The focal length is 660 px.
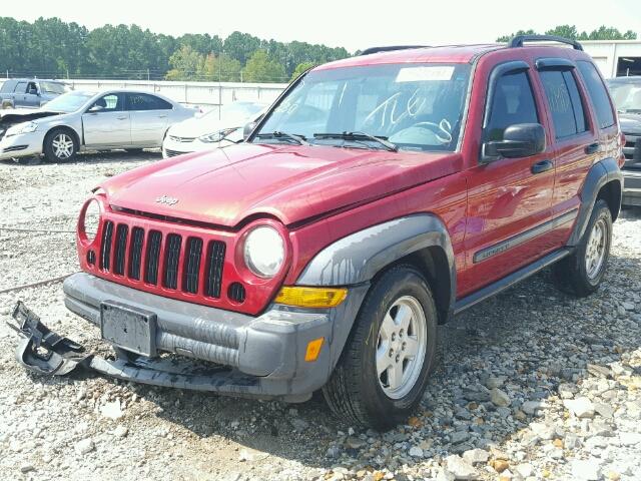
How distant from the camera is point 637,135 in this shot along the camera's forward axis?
844 centimetres

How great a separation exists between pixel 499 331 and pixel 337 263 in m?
2.35

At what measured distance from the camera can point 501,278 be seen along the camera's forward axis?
4305 mm

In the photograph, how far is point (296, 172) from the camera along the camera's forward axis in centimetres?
341

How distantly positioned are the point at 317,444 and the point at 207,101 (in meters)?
35.6

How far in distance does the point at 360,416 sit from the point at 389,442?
0.24 m

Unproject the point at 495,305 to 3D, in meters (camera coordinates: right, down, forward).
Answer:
(1.43, 0.53, 5.38)

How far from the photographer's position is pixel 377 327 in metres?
3.09

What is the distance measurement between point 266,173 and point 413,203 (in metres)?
0.77

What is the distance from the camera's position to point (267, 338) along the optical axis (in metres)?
2.79

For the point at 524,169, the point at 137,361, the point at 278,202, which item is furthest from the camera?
the point at 524,169

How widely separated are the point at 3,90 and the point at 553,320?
2233cm

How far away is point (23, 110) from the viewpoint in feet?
47.4

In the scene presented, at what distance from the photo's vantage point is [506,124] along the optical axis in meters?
4.15

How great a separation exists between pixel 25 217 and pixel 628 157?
7.78 m

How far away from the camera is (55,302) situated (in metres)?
5.23

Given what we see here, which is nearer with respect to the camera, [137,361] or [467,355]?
[137,361]

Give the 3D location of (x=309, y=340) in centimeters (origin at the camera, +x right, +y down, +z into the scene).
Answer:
(-5, 43, 282)

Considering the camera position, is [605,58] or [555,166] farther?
[605,58]

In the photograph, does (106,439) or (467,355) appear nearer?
(106,439)

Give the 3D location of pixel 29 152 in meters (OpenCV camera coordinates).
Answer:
(-5.82, -1.75, 13.15)

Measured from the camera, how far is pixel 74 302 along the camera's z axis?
354 cm

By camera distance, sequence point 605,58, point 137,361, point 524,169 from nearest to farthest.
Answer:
point 137,361, point 524,169, point 605,58
